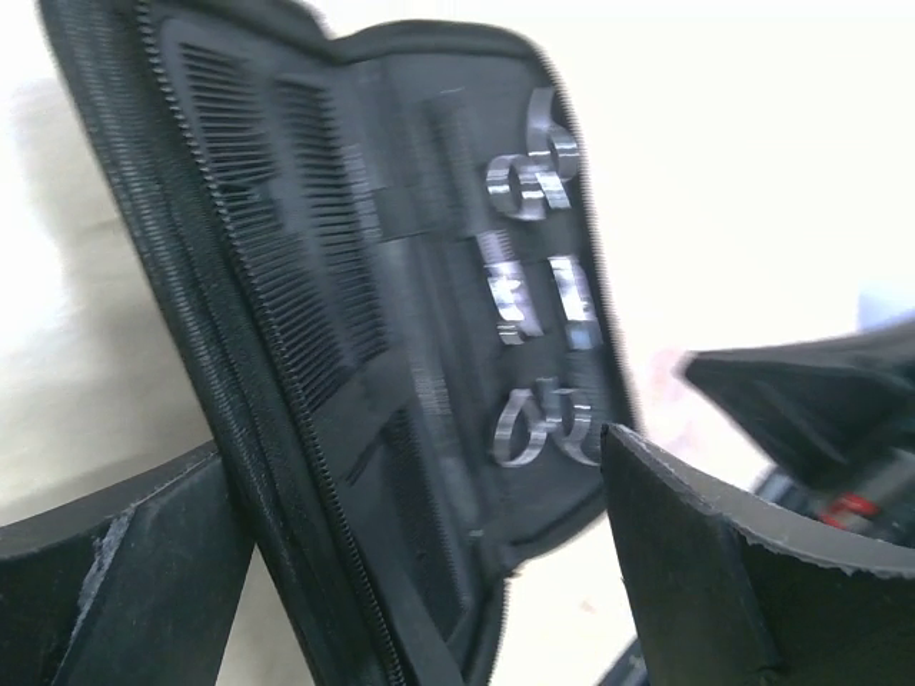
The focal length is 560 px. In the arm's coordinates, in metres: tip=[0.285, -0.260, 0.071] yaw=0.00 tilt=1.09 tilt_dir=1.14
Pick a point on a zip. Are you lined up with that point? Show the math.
Zip: pixel (312, 458)
Where the gripper would land if lowered vertically: (374, 433)
Error right in the image ~ -0.037 m
Error up in the image ~ -0.003 m
Image right, in the arm's axes = (cos(yaw), sin(yaw)) = (cos(0.00), sin(0.00)) = (1.000, 0.000)
Image up, in the arm's axes = (-sin(yaw), cos(yaw)) = (0.000, 1.000)
Move = error right * image right + error up * image up = -0.037 * (1.000, 0.000) + (-0.003) * (0.000, 1.000) = (-0.037, -0.003) m
Target = tip + move = (0.285, -0.260) + (-0.037, -0.003) = (0.248, -0.263) m
Distance to move = sqrt((-0.037)**2 + (-0.003)**2) = 0.037 m
Lined up (within 0.02 m)? 0.037 >= 0.02, so no
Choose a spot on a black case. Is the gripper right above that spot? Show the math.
Black case: pixel (300, 175)
Where the gripper would land if lowered vertically: (374, 433)
Error right in the image ~ -0.028 m
Error up in the image ~ 0.074 m
Image right, in the arm's axes = (cos(yaw), sin(yaw)) = (cos(0.00), sin(0.00)) = (1.000, 0.000)
Image up, in the arm's axes = (-sin(yaw), cos(yaw)) = (0.000, 1.000)
Move = error right * image right + error up * image up = -0.028 * (1.000, 0.000) + 0.074 * (0.000, 1.000) = (-0.028, 0.074) m
Target = tip + move = (0.285, -0.260) + (-0.028, 0.074) = (0.257, -0.186) m
Distance to move = sqrt((-0.028)**2 + 0.074**2) = 0.079 m
Lined up (within 0.02 m)? 0.079 >= 0.02, so no
